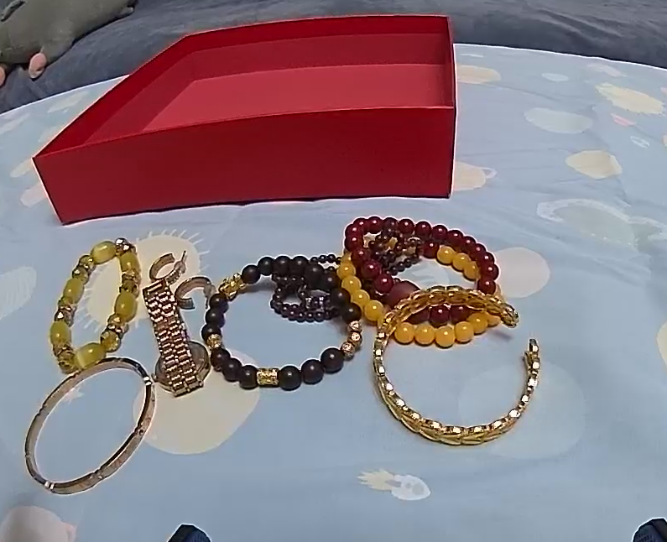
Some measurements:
### Could you tell me how far apart point [52, 150] and point [346, 91] really are? (in centimetres) Roughly is fine. Reply in plain English.
Around 22 cm, point to point.

### At what distance from the camera does point [597, 243] appear? (in centimetres) Roughly is fine. Reply in plain English.
About 23 cm from the camera.

### Between point [625, 402] and point [537, 320], how far is it? (in centimetres) Roughly is fine. Reply in plain English.
5 cm

### Is it more than 40 cm from the camera to point [395, 327]? Return a boolean.
False

### Can you tell how far point [320, 2] is from the camera? (in centimetres) Roughly is fine. Reply in plain English.
Point [320, 2] sits about 94 cm away.

### Between point [395, 327] and point [320, 2], what's the distance? (in centimetres) Roughly is fine. Reply in plain English.
The distance is about 94 cm.

### Guess how far point [52, 150] is from the lens. (in centimetres) Roughly is fine. Reply in plain English.
29 cm.

